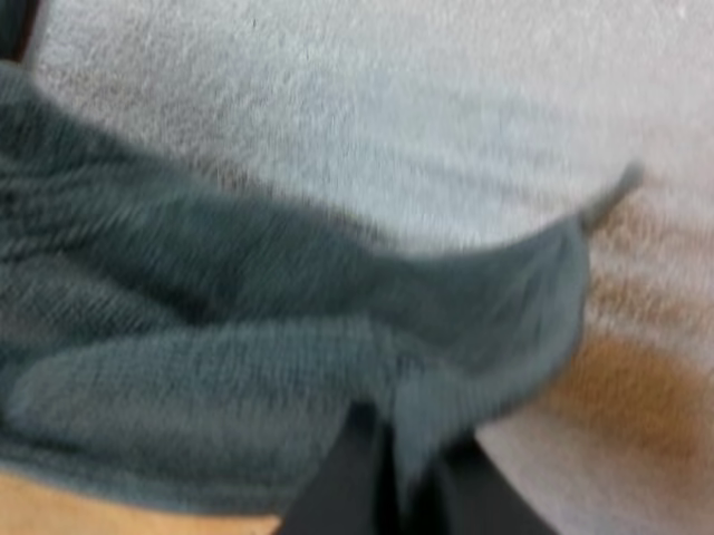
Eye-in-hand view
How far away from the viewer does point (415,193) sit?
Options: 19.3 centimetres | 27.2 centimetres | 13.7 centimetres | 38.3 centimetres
38.3 centimetres
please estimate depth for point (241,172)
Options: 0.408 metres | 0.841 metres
0.408 metres
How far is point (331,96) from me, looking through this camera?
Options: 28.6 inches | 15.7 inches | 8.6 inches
15.7 inches
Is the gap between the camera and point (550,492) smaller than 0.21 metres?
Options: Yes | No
No
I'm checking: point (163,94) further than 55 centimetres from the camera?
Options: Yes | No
No
